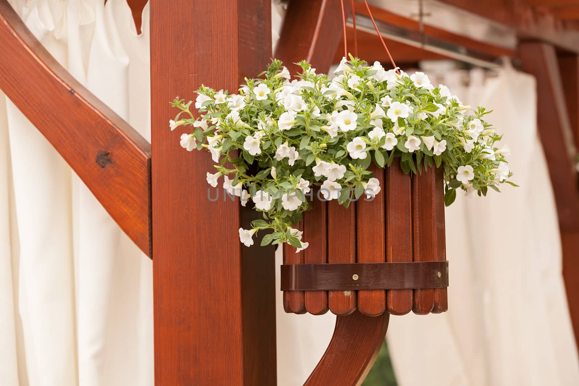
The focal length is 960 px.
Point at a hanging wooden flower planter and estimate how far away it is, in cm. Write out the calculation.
Position in the image: (373, 251)
Opposite edges: (283, 298), (443, 213)
Size in pixels = sqrt((443 - 283)^2 + (298 - 213)^2) = 181 px
Real size: about 26.3 cm
Depth = focal length * real size / size in pixels = 960 * 26.3 / 181 = 139.5 cm
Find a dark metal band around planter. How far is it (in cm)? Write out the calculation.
Position in the image: (364, 275)
Opposite edges: (281, 278), (447, 274)
Size in pixels = sqrt((447 - 281)^2 + (278 - 274)^2) = 166 px
Real size: about 23.9 cm
Depth = focal length * real size / size in pixels = 960 * 23.9 / 166 = 138.2 cm
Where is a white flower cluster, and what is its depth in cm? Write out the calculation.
Position in the image: (336, 140)
Opposite edges: (181, 144), (498, 135)
Size in pixels = sqrt((498 - 181)^2 + (144 - 135)^2) = 317 px
Real size: about 45.3 cm
Depth = focal length * real size / size in pixels = 960 * 45.3 / 317 = 137.2 cm
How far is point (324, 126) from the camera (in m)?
1.335
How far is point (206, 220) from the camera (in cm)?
149.8
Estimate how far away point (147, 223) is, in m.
1.540
